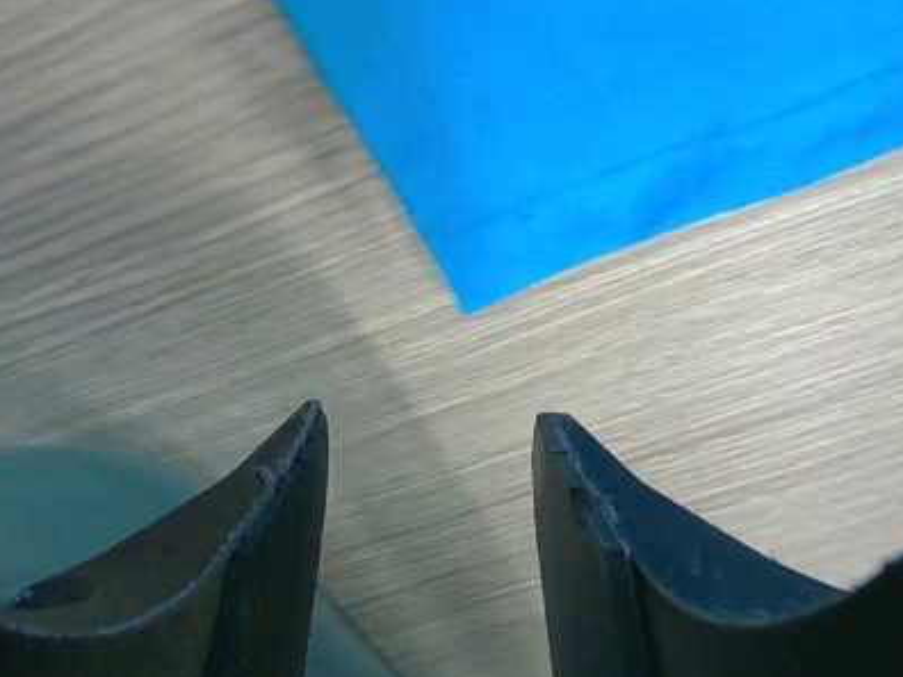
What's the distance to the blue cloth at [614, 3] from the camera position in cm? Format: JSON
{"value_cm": 14.9}
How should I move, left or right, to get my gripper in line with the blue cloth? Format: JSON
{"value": "right"}
